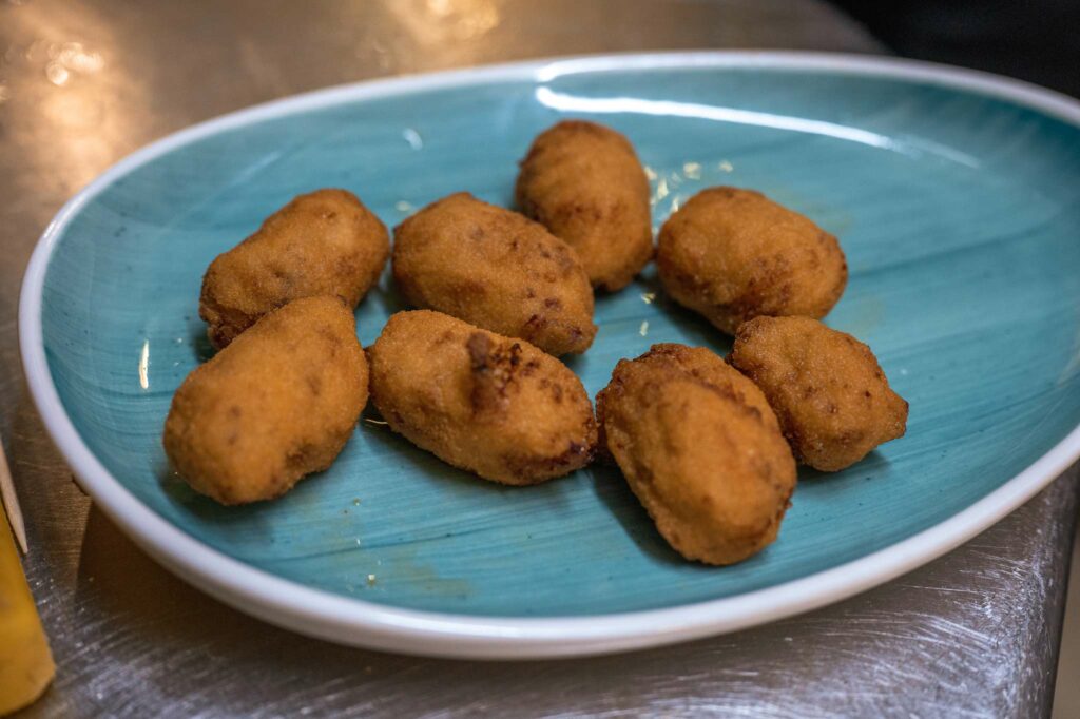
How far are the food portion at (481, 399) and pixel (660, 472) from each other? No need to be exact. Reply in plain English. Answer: The distance from the food portion at (481, 399) to pixel (660, 472) is 5 cm.
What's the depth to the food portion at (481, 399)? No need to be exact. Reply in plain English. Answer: Along the camera's viewing axis, the food portion at (481, 399) is 34 cm out.
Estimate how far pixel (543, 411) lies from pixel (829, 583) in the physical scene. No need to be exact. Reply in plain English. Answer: In the real scene, pixel (829, 583) and pixel (543, 411) are separated by 8 cm, point to point.
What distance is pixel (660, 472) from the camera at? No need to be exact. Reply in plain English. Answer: Looking through the camera, pixel (660, 472) is about 33 cm away.
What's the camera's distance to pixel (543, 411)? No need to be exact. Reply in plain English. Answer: Measured from the camera, pixel (543, 411) is 34 cm away.
